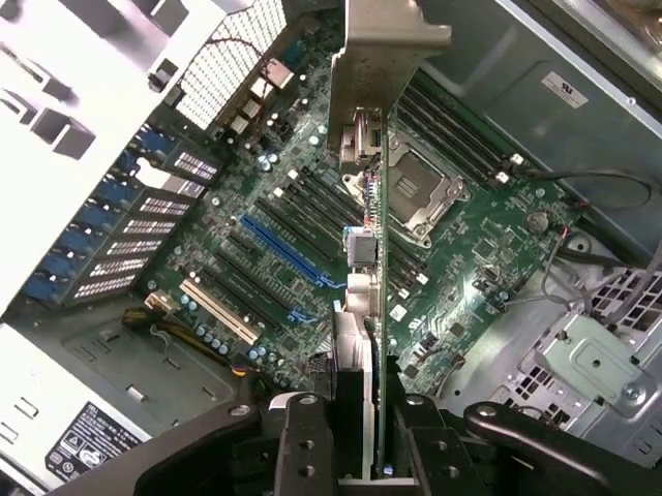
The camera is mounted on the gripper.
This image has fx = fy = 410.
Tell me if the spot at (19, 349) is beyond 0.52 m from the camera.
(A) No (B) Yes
A

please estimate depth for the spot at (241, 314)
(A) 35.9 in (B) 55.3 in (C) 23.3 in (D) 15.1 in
D

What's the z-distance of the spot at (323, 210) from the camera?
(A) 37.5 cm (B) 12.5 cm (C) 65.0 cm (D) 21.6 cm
A

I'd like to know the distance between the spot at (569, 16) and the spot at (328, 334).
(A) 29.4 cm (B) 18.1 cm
A

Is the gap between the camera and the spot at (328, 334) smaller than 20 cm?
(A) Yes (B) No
B

